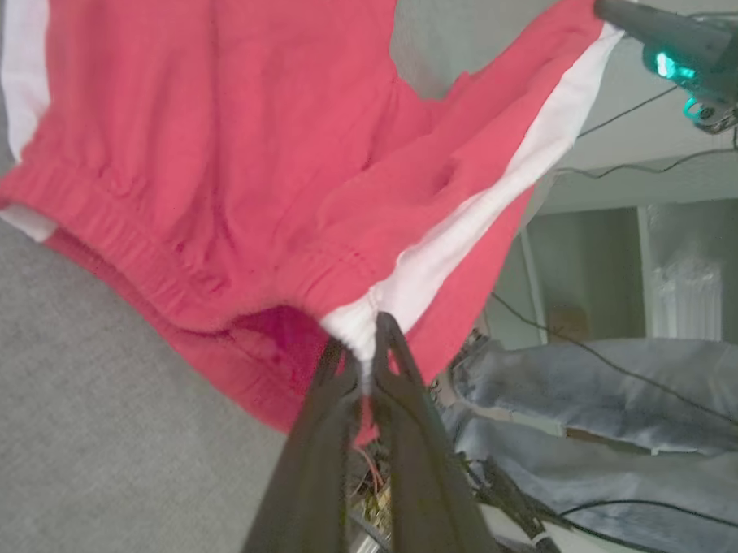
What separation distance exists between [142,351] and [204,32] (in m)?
0.139

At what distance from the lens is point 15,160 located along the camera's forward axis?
0.133 m

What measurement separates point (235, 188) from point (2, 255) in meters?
0.088

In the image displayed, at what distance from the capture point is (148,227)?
148 millimetres

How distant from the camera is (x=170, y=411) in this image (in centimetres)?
17.9

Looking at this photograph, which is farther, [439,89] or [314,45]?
[439,89]

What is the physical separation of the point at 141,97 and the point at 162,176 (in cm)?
3.0

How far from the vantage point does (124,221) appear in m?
0.142

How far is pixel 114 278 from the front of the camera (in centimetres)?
15.3

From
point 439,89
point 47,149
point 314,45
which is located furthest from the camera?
point 439,89

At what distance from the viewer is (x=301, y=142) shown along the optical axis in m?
0.212

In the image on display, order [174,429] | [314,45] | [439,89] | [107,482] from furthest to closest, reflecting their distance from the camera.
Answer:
[439,89]
[314,45]
[174,429]
[107,482]

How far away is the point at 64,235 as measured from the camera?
0.468 feet

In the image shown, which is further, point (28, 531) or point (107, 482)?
point (107, 482)

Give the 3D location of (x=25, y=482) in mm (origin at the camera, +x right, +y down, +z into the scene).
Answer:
(-128, 77, 138)

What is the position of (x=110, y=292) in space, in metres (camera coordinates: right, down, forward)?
(-0.104, 0.007, 0.157)

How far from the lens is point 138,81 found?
0.481 feet

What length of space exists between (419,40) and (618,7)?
13.7cm

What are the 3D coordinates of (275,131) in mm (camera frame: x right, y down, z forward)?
(-47, -73, 200)

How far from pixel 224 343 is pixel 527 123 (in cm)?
16.7

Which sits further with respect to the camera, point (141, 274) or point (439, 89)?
point (439, 89)

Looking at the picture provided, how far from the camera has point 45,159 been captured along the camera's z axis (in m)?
0.130

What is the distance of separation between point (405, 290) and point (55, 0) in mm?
158
